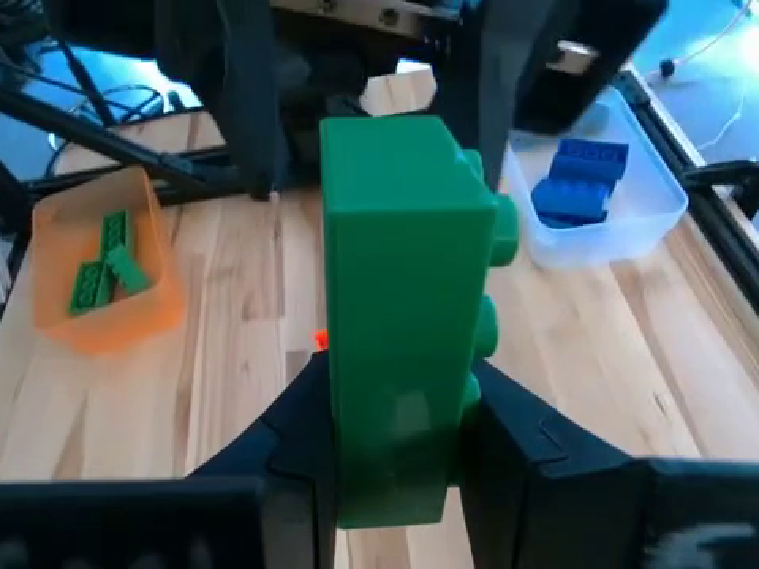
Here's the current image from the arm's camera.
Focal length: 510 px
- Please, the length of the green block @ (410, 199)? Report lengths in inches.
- It comes to about 2.8 in.
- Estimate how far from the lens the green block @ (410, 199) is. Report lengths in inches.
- Looks like 2.4 in.
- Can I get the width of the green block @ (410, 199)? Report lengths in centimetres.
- About 2.0 cm.
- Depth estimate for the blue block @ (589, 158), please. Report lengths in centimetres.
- The depth is 50.1 cm.
